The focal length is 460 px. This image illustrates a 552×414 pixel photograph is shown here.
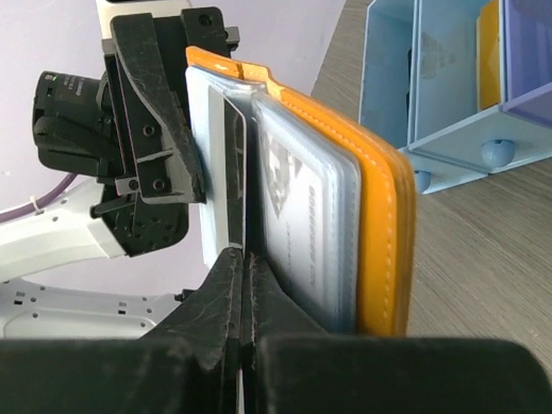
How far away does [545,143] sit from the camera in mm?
288

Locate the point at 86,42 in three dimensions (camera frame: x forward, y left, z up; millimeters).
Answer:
(648, 274, 239)

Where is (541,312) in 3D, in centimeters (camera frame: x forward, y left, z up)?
(29.0, -16.3, -6.5)

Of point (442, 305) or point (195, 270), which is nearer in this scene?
point (442, 305)

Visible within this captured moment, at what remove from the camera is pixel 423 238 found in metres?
0.400

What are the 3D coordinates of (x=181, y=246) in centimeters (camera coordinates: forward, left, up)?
(84.4, 17.6, -7.3)

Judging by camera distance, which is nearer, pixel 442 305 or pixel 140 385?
pixel 140 385

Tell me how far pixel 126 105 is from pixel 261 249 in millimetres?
152

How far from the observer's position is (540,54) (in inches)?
10.63

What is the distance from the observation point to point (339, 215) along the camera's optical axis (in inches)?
3.55

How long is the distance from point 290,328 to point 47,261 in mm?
368

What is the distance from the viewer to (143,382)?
0.032m

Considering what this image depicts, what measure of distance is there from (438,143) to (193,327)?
0.849 feet

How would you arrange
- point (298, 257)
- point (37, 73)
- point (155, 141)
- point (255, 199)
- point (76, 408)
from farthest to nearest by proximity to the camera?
point (37, 73)
point (155, 141)
point (255, 199)
point (298, 257)
point (76, 408)

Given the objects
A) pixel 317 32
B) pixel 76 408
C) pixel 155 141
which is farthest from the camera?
pixel 317 32

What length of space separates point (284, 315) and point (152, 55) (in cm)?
18.6

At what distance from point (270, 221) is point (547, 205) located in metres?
0.251

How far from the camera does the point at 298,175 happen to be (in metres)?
0.103

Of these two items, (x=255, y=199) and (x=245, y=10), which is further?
(x=245, y=10)

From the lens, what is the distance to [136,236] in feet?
1.231

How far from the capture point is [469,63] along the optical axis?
13.88 inches

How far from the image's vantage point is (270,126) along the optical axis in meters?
0.115

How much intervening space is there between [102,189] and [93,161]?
0.039 meters
